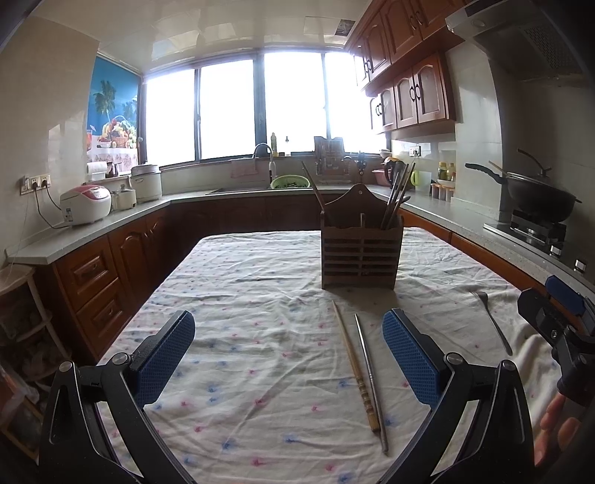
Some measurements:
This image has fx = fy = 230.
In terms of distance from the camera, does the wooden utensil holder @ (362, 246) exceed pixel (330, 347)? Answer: Yes
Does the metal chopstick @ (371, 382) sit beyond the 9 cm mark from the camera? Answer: Yes
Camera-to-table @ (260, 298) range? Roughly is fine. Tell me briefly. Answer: The camera is 39 cm from the table @ (260, 298).
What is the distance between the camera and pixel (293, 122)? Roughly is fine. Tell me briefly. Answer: About 207 cm.
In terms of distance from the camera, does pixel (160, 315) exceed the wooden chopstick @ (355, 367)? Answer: Yes
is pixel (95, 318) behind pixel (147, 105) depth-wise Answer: No
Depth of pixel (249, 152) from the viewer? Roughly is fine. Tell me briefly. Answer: Close to 216 cm.
